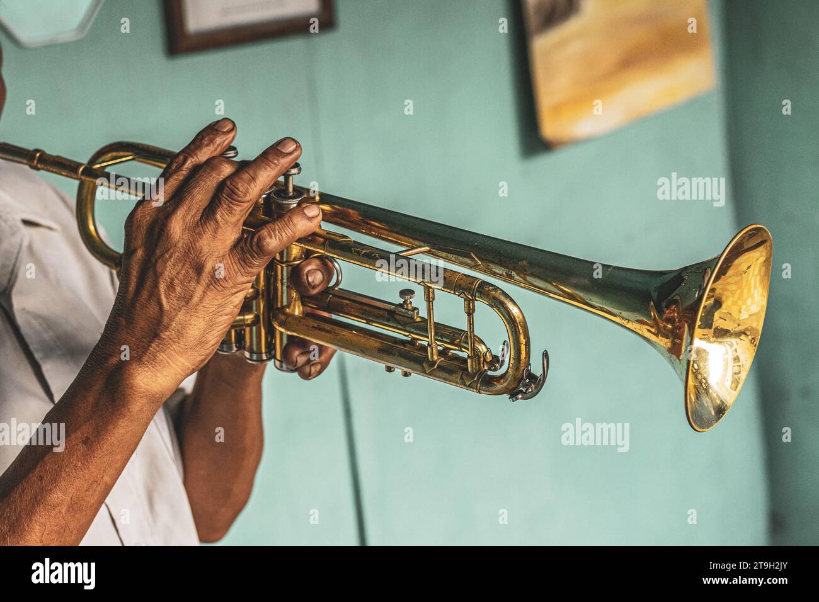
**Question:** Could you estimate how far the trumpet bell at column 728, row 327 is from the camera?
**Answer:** 69.6 centimetres

